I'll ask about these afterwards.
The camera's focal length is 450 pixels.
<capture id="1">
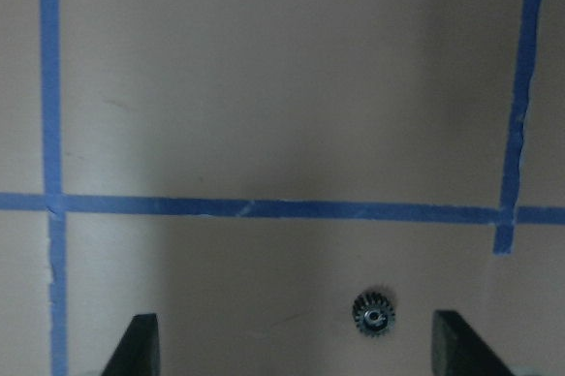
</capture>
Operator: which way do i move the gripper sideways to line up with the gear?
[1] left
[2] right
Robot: 2
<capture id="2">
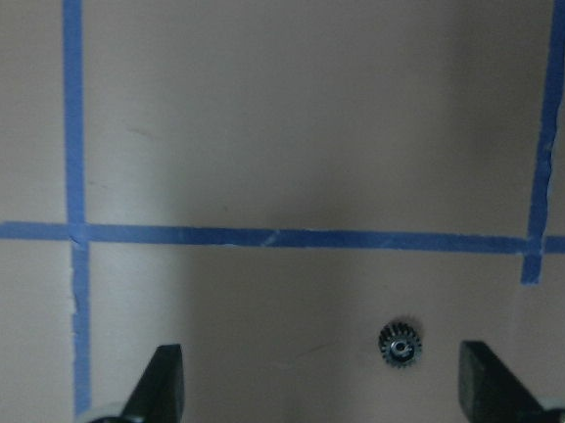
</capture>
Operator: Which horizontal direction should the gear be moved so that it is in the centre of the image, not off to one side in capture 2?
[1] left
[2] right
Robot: 1
